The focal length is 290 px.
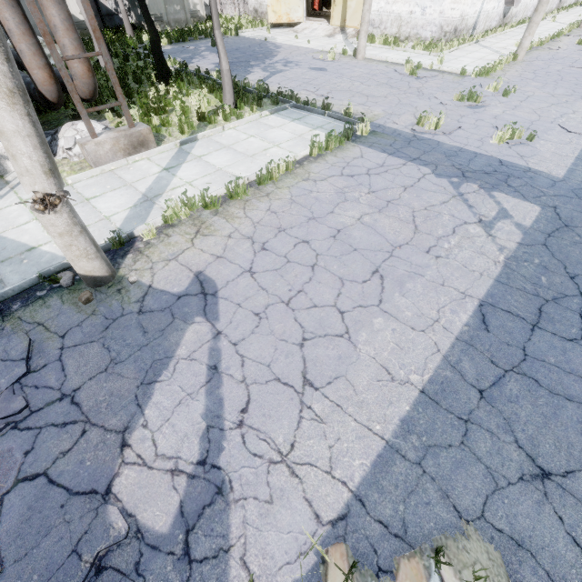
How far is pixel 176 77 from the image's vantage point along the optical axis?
12422mm

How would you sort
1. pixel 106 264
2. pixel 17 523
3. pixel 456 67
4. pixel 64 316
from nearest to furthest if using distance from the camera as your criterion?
1. pixel 17 523
2. pixel 64 316
3. pixel 106 264
4. pixel 456 67

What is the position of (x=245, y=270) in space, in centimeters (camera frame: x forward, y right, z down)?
(505, -80, -36)

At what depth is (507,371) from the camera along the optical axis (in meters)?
3.79

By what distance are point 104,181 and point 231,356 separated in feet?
20.0

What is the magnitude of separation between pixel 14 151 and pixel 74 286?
2.19 metres

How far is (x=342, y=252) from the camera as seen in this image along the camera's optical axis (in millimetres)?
5367

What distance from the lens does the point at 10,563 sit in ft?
8.42

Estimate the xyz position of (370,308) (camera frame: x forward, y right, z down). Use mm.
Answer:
(4488, 1227, 274)

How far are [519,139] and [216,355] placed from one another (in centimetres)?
1067

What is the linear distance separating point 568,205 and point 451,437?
641 centimetres

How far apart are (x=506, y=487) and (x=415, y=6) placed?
25.6 m

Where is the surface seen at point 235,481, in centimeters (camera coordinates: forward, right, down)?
(299, -57, 196)

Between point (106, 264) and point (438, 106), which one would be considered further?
point (438, 106)

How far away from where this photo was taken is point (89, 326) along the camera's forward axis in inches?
169

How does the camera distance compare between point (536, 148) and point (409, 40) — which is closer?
point (536, 148)

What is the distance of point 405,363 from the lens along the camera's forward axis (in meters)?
3.87

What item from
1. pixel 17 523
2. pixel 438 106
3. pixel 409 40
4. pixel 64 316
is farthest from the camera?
pixel 409 40

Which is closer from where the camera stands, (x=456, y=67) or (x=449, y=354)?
(x=449, y=354)

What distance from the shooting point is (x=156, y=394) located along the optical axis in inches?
142

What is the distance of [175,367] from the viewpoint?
3834mm

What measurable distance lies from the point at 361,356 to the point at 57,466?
366 cm

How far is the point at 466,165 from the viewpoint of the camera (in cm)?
765
